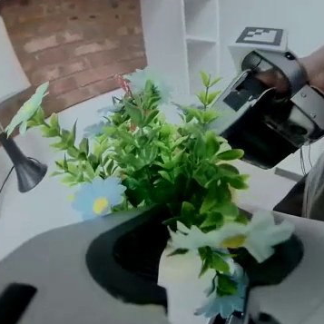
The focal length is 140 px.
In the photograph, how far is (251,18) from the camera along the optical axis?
1.169 ft

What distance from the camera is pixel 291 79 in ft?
0.230

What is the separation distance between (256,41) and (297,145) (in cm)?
13.0

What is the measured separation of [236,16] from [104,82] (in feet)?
2.450

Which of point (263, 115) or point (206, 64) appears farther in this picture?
point (206, 64)

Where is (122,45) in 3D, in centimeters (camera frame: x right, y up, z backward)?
(-21.5, 51.9, -50.4)

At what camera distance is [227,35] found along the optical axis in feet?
1.585

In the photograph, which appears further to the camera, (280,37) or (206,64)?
(206,64)

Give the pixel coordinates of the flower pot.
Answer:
[183, 274]

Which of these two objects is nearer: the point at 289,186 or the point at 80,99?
the point at 80,99

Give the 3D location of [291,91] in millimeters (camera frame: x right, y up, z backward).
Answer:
(116, 61, -79)

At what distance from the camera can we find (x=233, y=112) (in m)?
0.106

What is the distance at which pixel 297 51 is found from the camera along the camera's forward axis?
0.329m

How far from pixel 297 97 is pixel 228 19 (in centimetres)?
78.1

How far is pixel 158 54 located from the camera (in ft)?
1.565

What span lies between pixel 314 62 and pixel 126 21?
0.746 metres

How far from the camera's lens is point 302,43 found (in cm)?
28.8

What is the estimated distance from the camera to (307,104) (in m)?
0.073
